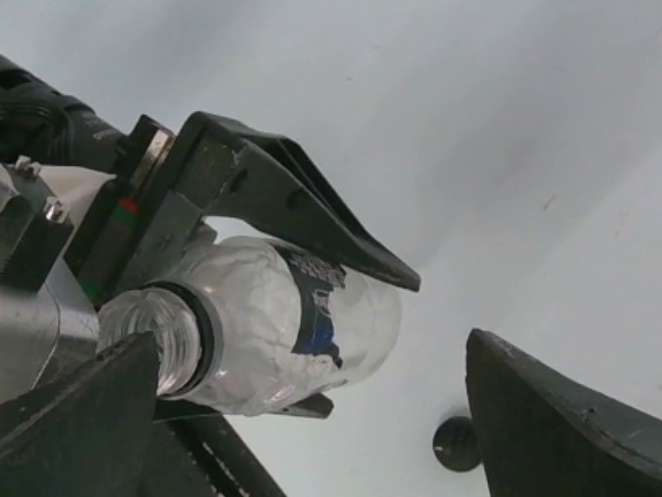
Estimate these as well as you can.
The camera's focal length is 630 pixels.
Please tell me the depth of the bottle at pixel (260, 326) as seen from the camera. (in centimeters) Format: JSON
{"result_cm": 18.6}
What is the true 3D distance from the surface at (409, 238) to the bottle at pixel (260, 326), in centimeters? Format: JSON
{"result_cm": 21.8}
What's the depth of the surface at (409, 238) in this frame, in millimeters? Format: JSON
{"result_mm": 391}
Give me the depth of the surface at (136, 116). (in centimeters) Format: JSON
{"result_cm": 47.8}
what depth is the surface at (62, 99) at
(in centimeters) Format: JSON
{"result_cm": 20.8}
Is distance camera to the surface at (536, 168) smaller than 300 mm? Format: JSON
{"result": false}
